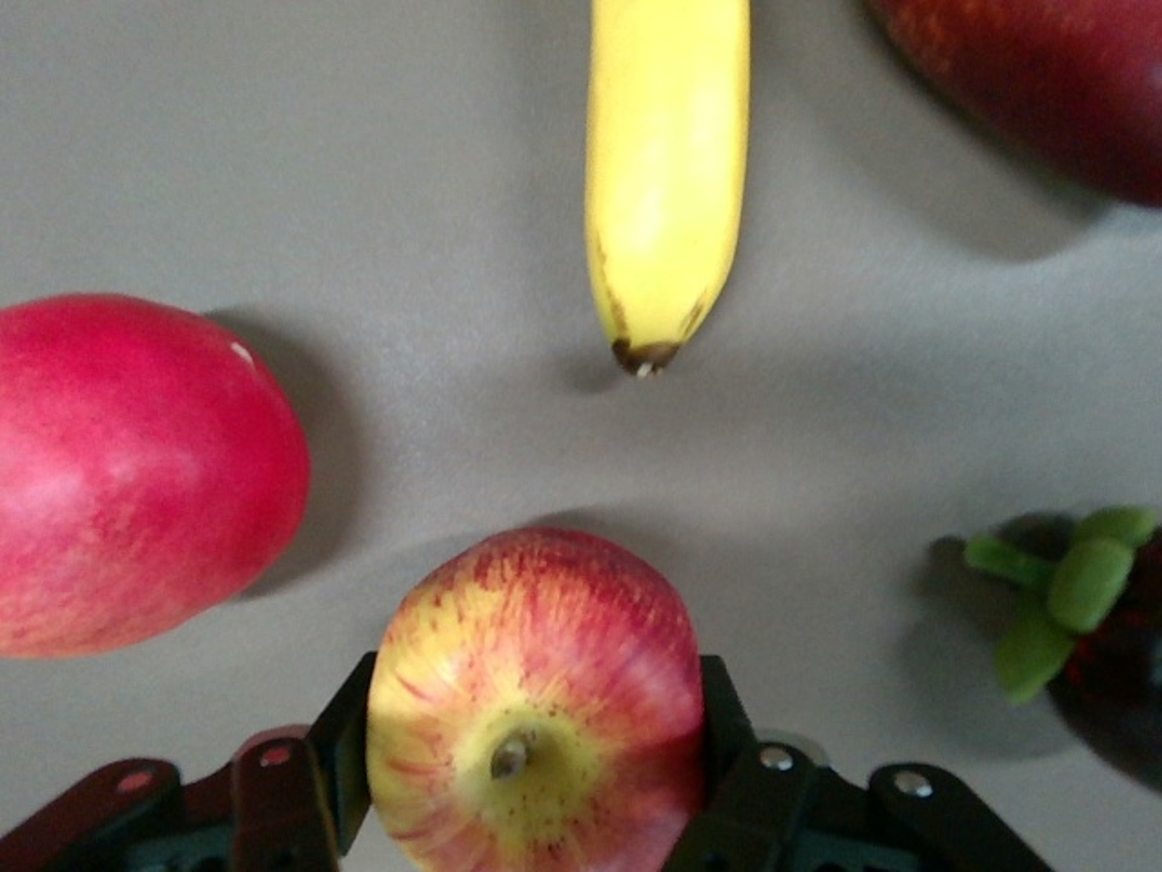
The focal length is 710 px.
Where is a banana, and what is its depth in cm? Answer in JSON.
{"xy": [667, 122], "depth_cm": 14.7}
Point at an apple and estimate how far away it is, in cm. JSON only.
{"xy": [534, 700], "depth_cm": 12.2}
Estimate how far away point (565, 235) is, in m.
0.184
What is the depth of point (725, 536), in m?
0.188
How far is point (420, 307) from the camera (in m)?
0.186
